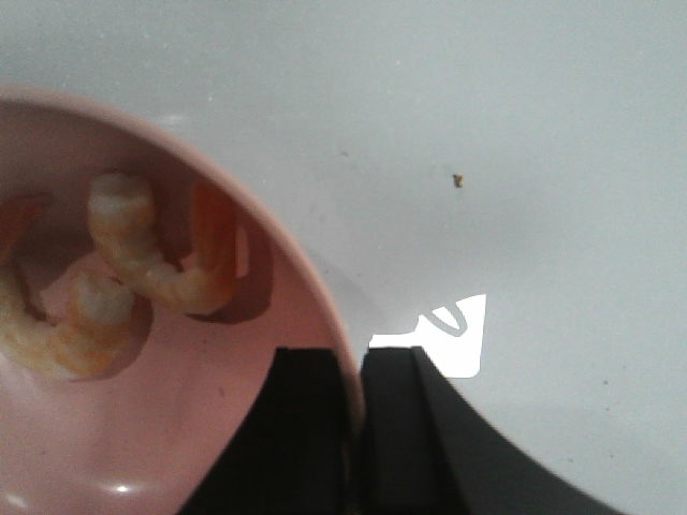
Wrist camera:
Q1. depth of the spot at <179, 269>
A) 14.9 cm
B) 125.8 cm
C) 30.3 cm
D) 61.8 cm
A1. A

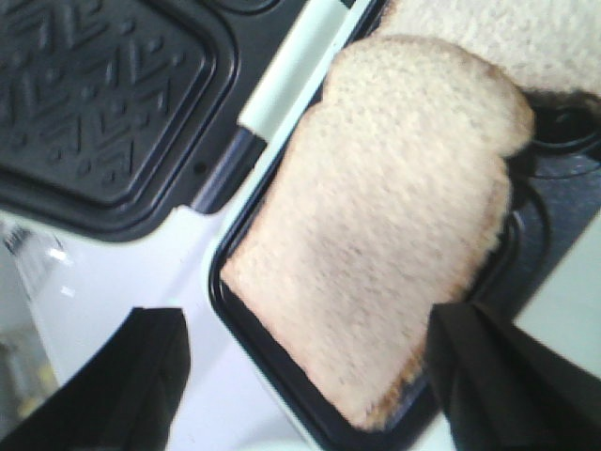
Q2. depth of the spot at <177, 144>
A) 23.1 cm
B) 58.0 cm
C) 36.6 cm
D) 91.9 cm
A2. A

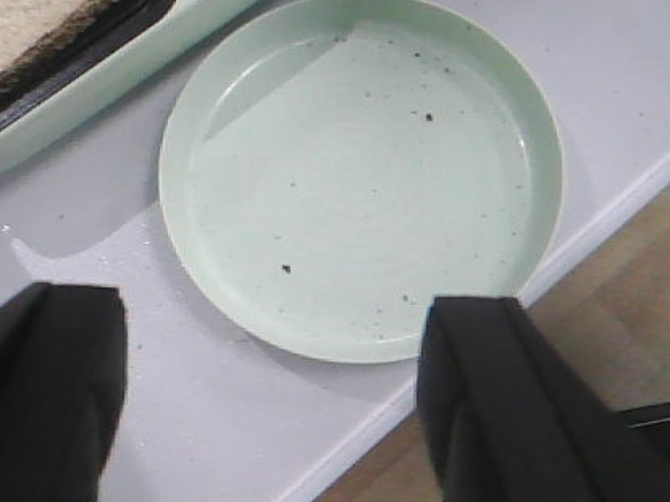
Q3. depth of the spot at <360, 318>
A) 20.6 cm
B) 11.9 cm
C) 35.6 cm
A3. C

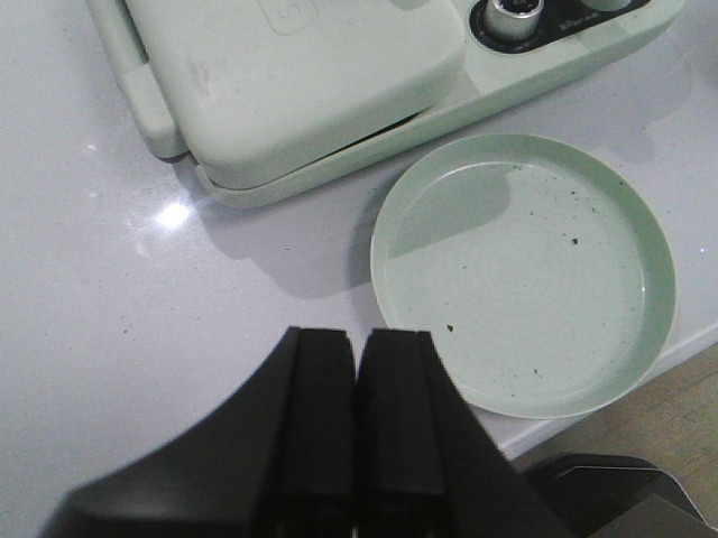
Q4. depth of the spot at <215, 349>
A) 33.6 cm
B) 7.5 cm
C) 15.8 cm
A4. A

